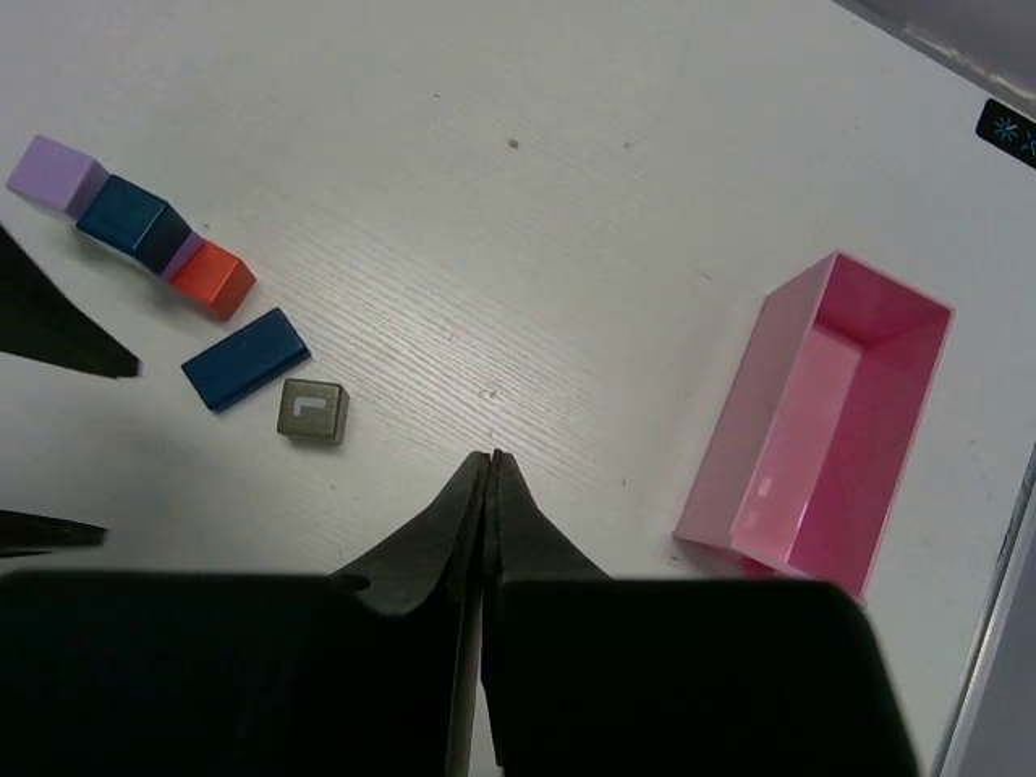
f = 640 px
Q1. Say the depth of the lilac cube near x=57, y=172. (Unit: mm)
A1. about 294 mm

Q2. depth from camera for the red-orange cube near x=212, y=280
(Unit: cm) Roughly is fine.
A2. about 33 cm

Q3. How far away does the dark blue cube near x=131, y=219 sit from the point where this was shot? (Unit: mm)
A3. about 281 mm

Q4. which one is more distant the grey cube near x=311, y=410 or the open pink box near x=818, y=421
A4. the open pink box

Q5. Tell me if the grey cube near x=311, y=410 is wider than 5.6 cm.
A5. no

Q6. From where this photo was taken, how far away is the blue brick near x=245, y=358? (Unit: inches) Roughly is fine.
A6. about 13 in

